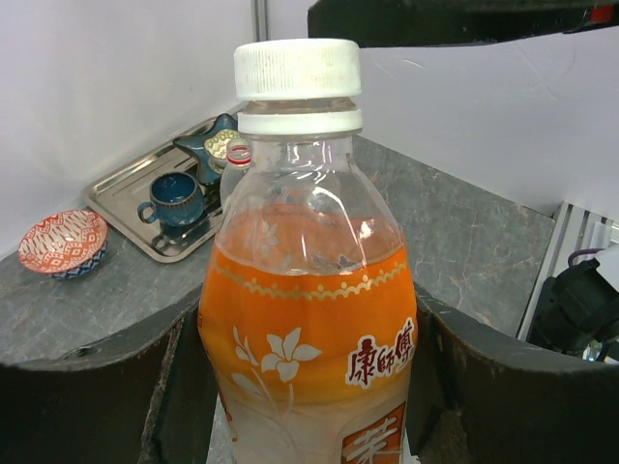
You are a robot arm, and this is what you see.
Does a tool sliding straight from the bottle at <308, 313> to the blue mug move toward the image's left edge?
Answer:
yes
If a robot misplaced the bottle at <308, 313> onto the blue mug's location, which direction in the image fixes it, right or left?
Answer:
right
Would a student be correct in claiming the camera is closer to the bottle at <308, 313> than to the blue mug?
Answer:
yes
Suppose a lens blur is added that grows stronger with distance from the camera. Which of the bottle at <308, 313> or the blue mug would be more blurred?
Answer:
the blue mug
